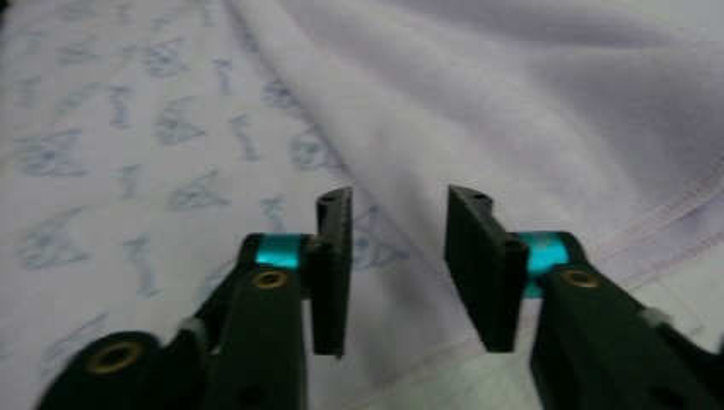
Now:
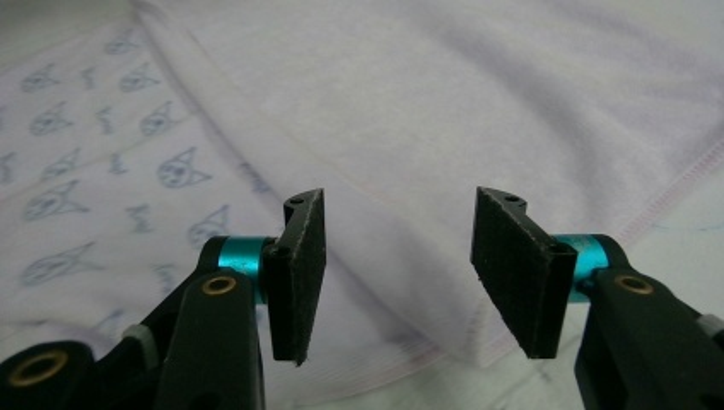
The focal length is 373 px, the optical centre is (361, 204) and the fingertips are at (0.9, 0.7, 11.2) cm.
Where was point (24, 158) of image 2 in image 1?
[47, 85]
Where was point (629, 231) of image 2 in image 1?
out of view
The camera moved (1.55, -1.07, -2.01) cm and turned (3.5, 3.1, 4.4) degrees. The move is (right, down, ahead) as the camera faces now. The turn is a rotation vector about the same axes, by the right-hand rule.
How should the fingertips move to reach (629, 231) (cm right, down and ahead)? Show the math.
In image 1: out of view, so can't triangulate
Depth ≈ 17.1 cm
Right of the camera = (x - centre x) · depth / focal length = (629 - 361) · 17.1 / 373 = 12.3 cm
Down from the camera = (y - centre y) · depth / focal length = (231 - 204) · 17.1 / 373 = 1.2 cm
Offset = (right, down, depth) - fingertips = (12.3, 1.2, 17.1) - (0.9, 0.7, 11.2) = (11.4, 0.5, 5.9) cm
Would the fingertips close on that exact spot? no
